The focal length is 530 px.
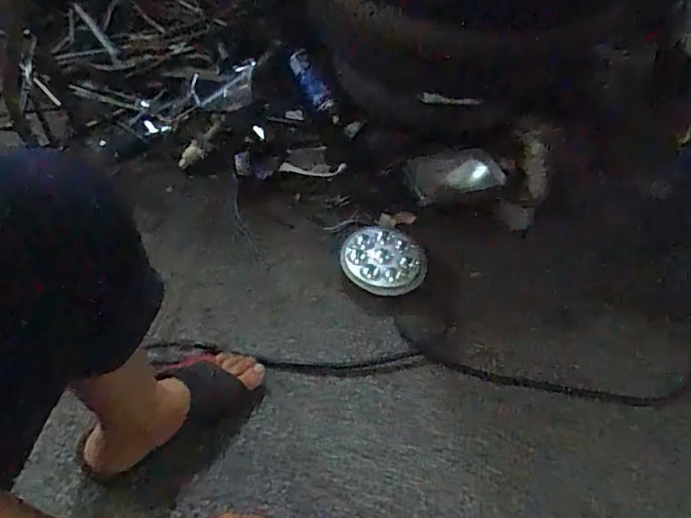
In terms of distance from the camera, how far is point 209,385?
2.172 ft

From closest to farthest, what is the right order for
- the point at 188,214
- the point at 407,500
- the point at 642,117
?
the point at 407,500 < the point at 642,117 < the point at 188,214

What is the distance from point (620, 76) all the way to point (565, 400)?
43.9 cm

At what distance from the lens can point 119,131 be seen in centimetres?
93.9

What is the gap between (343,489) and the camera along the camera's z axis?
0.65m

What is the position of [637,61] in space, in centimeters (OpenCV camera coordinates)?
(34.5, -23.4, 63.0)

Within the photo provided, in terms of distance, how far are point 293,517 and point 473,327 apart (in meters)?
0.36

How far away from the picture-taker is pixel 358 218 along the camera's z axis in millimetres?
909

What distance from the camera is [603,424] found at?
28.29 inches

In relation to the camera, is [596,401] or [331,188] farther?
[331,188]

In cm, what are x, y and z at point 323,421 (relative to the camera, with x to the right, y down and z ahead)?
(-3.0, 21.1, 69.6)

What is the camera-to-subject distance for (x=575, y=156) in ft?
2.72

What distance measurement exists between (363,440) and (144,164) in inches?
23.24

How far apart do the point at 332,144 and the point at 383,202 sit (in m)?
0.14

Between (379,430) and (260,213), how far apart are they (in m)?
0.40

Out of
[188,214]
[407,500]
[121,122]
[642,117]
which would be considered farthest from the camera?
[121,122]

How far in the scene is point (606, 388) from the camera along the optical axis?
0.75 m

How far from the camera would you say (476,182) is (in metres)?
0.92

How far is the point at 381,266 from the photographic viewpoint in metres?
0.81

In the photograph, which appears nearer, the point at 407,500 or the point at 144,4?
the point at 407,500

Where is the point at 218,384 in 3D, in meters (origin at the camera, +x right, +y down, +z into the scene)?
(-0.160, 0.157, 0.666)

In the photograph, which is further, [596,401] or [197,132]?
[197,132]

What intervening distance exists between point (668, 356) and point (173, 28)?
101.0 cm
